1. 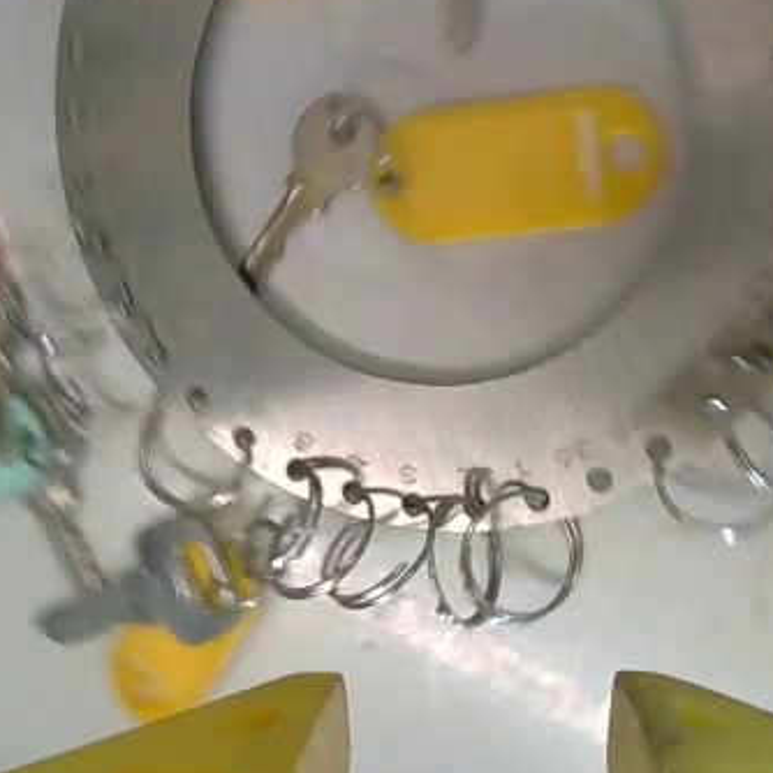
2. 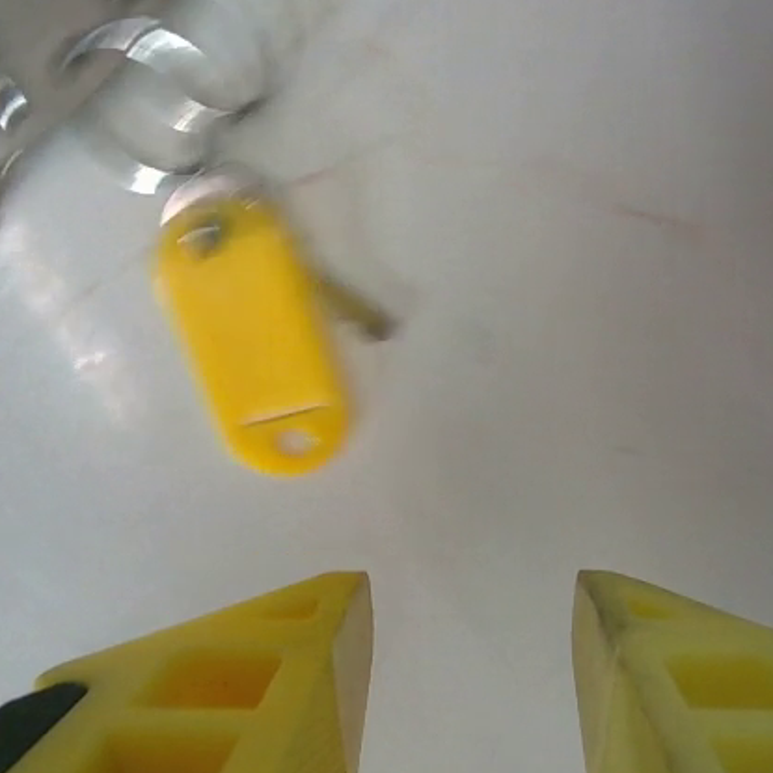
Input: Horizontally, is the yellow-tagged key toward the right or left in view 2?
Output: left
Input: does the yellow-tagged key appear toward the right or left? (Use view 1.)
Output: right
